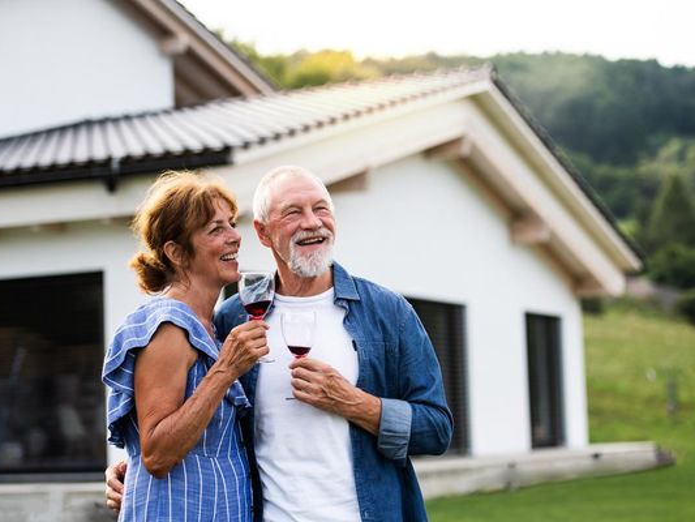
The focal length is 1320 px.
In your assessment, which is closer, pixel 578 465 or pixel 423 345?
pixel 423 345

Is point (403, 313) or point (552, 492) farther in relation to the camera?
point (552, 492)

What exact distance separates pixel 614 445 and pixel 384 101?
320 inches

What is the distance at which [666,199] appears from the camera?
2672 inches

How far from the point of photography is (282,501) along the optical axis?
12.8ft

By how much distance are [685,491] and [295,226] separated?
1100 cm

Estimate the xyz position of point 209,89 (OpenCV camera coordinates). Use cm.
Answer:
(-184, -229, 1758)

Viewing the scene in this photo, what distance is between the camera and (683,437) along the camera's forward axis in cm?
2431

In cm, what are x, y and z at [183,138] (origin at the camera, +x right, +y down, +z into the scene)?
(-138, -103, 1108)

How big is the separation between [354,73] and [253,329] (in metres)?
73.3

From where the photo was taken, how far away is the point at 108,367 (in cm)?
381

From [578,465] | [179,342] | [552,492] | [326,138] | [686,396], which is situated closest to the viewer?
[179,342]

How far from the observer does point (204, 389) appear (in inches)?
144

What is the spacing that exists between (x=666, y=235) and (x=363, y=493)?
212 ft

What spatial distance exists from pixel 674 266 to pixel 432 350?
5244 centimetres

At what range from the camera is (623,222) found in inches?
3091

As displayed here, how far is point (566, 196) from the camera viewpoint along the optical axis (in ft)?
54.6

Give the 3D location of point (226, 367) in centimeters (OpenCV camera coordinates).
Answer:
(-34, 30, 369)

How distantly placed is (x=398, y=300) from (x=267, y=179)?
567mm

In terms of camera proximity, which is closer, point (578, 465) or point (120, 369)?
point (120, 369)

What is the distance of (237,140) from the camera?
413 inches

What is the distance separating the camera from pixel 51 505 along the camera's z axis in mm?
9336

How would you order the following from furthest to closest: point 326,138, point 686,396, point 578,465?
point 686,396 → point 578,465 → point 326,138
